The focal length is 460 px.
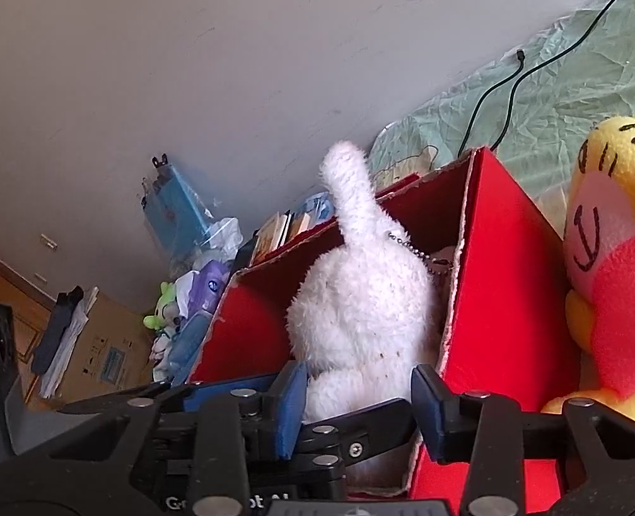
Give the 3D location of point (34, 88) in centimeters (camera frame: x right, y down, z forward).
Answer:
(-70.8, -41.2, 96.0)

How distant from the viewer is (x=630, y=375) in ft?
0.553

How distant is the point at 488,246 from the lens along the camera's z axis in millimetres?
217

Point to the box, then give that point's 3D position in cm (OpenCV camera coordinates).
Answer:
[498, 290], at (8.6, 1.6, 21.2)

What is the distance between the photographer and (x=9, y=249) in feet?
6.510

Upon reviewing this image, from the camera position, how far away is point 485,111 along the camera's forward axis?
1.739ft

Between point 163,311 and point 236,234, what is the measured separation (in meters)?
0.283

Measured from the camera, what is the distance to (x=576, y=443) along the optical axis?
0.222 ft

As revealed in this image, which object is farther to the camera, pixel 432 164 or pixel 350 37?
pixel 350 37

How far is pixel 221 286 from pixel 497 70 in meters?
0.673

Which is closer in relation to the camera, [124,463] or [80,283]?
[124,463]

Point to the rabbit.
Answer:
(359, 315)

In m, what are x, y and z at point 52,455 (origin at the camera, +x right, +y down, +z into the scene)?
(-0.047, 0.034, 0.067)

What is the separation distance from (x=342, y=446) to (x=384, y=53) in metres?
0.631

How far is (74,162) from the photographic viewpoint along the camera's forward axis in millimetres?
1165

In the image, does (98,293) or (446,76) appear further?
(98,293)

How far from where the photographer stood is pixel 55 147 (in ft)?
3.719

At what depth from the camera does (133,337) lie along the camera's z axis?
134.5 cm

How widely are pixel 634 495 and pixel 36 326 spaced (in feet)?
9.243
